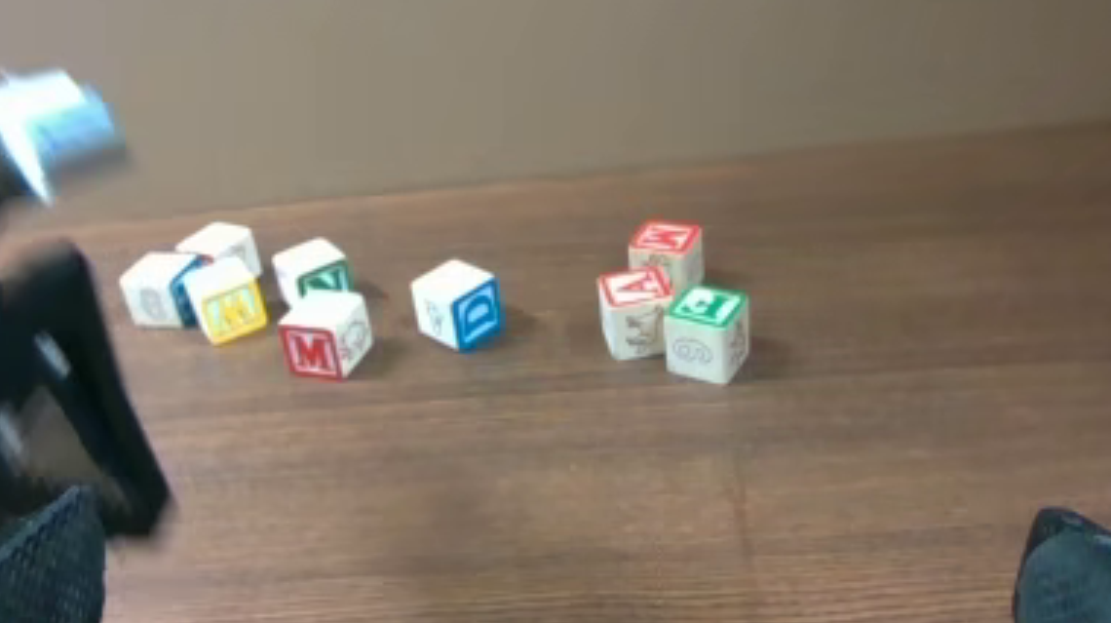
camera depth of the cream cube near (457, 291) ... 457 millimeters
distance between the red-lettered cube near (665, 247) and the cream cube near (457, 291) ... 105 millimeters
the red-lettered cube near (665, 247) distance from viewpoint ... 475 millimeters
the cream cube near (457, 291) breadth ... 42 millimeters
